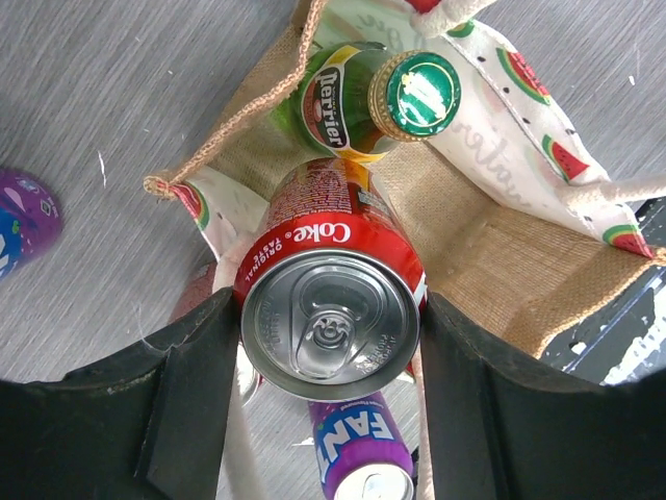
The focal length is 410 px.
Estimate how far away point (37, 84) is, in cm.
26.5
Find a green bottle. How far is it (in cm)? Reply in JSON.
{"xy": [410, 96], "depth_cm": 12.4}
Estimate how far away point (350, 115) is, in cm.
17.1
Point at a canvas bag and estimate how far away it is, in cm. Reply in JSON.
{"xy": [523, 273], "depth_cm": 24.2}
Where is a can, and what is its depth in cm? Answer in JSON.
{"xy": [329, 286], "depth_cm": 12.2}
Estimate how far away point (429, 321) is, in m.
0.12
